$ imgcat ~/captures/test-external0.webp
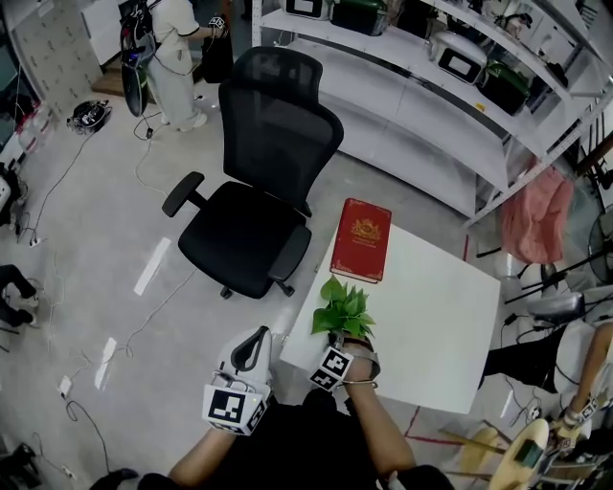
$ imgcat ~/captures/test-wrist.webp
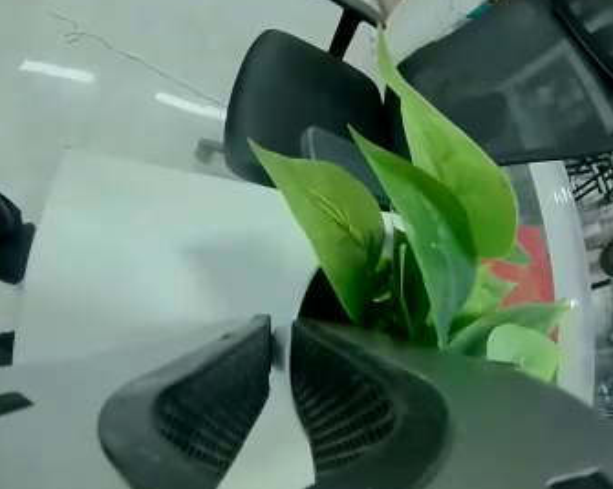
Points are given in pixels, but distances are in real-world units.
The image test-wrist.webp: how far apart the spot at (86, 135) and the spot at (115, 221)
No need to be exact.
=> about 996 mm
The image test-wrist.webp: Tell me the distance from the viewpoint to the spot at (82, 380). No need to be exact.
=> about 142 mm
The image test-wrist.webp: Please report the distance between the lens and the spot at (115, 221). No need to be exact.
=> about 165 mm
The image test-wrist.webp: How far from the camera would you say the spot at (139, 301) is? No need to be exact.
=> about 168 mm
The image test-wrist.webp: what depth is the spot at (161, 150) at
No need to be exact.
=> about 930 mm
